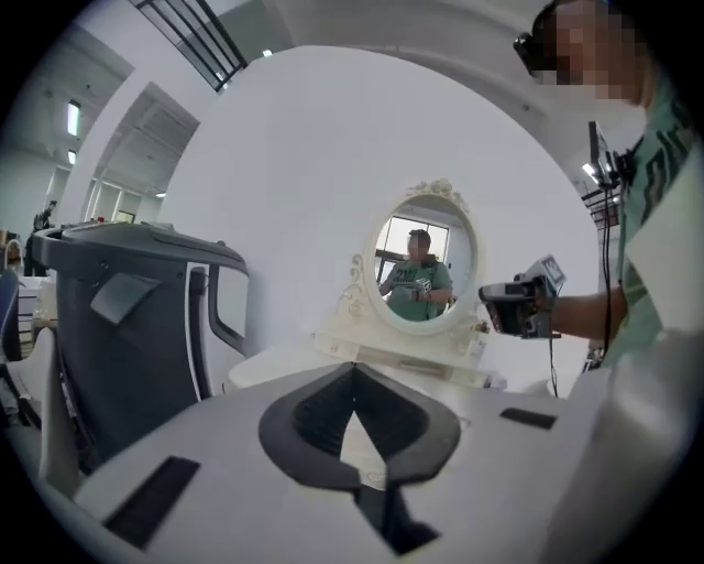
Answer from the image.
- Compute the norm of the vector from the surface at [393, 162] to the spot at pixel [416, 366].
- 951 mm
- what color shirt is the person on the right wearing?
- green
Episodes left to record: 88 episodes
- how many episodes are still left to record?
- There are 88 episodes left to record.
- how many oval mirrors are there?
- one
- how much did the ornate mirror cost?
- can't tell from the photo
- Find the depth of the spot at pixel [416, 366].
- 629 mm
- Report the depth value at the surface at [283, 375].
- 414 mm
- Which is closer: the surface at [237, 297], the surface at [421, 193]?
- the surface at [237, 297]
